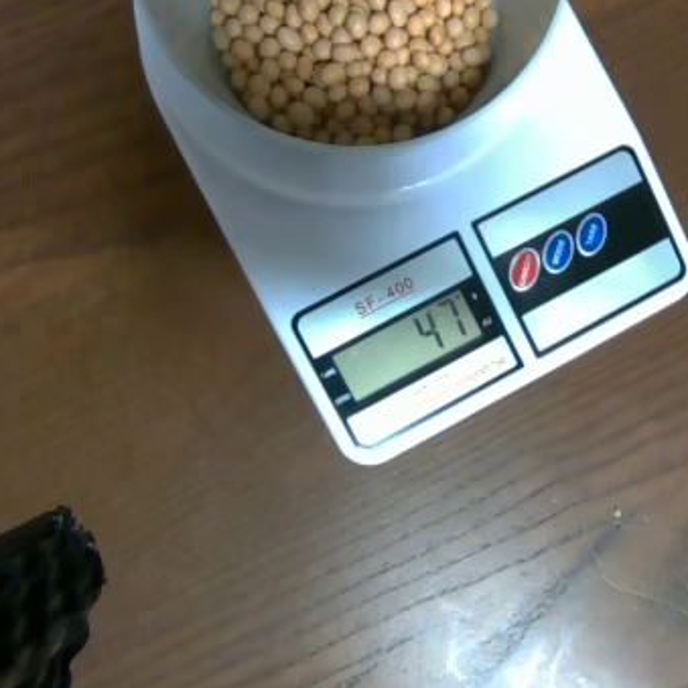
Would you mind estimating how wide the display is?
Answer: around 0.7 inches
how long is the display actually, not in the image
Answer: around 2.0 inches
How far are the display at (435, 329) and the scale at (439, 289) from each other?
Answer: around 0.6 inches
